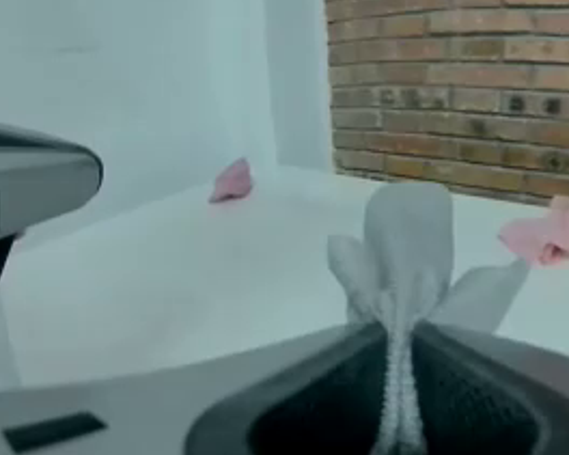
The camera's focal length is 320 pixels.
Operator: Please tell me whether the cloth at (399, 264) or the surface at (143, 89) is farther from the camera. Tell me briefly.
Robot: It would be the surface at (143, 89).
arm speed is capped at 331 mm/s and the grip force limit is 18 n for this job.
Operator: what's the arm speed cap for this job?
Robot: 331 mm/s
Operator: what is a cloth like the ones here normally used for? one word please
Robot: wiping
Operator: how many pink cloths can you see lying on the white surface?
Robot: there are two pink cloths on the white surface.
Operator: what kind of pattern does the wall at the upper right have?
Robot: it has rows of brown bricks with lighter mortar lines between them.
